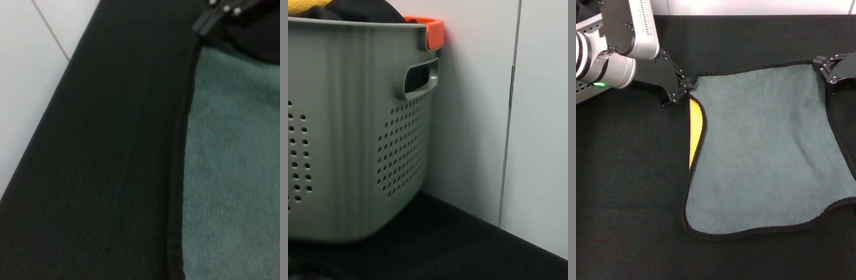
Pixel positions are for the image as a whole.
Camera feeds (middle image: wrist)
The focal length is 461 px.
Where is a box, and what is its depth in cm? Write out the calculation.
Location: (341, 130)
Edge pixels: (333, 242), (343, 21)
Span in pixels = sqrt((343 - 333)^2 + (242 - 21)^2) = 221 px
Real span: about 18.7 cm
Distance from the camera = focal length * real span / span in pixels = 461 * 18.7 / 221 = 39.0 cm
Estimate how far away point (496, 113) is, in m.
0.504
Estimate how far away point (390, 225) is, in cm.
47.8
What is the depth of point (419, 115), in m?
0.500
